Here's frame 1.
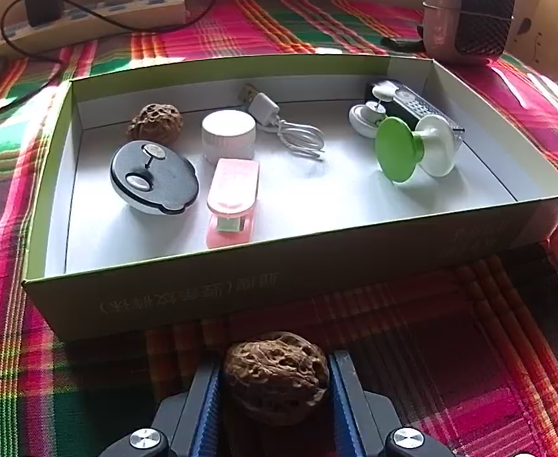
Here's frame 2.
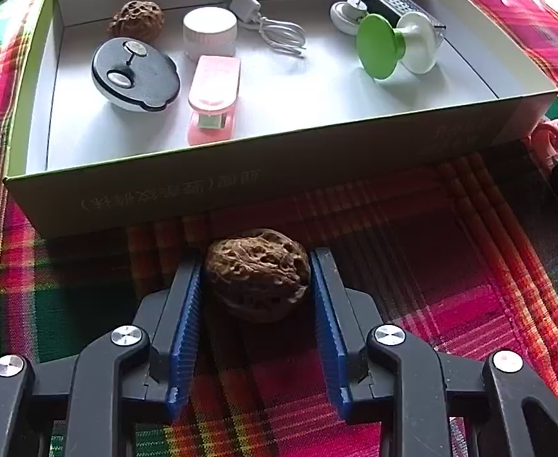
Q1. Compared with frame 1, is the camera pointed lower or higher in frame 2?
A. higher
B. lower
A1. B

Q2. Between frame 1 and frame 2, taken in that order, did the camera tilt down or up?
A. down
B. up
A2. A

